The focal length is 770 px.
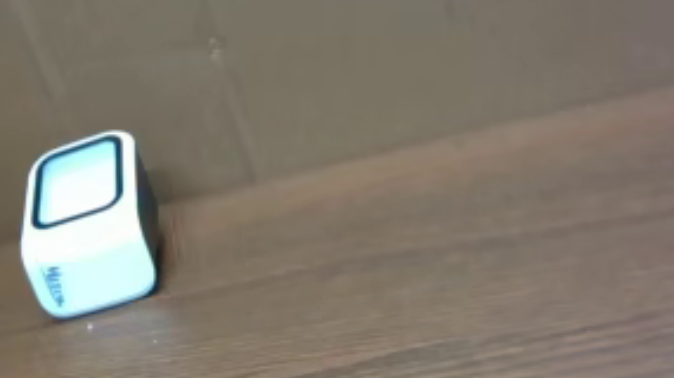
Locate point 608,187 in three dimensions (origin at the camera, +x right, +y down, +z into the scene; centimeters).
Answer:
(15.5, 0.0, 49.8)

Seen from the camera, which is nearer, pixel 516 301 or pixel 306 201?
pixel 516 301

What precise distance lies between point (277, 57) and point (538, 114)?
19.6 cm

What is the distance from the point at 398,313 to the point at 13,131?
1.305 ft

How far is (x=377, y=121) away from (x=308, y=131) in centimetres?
5.4

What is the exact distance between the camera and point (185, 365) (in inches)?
17.29

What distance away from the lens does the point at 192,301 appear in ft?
1.647

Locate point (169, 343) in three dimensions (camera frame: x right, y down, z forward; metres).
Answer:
(-0.103, 0.096, 0.462)

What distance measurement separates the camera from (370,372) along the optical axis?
39.6 cm

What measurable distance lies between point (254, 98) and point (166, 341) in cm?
23.1

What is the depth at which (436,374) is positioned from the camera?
384mm

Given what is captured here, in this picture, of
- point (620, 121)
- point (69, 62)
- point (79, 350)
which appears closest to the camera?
point (79, 350)

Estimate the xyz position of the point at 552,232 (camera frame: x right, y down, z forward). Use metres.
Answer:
(0.118, 0.026, 0.471)

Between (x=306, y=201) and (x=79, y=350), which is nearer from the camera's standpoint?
(x=79, y=350)

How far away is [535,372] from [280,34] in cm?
32.8

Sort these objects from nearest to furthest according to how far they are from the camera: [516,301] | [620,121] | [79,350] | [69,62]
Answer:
[516,301] → [79,350] → [620,121] → [69,62]

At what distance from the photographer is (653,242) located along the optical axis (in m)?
0.439

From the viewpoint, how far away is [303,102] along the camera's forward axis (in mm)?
619

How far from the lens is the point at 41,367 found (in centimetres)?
47.4

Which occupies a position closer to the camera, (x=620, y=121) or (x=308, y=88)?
(x=620, y=121)

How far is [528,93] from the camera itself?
60.7cm

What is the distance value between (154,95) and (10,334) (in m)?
0.226

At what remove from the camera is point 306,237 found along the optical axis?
541mm
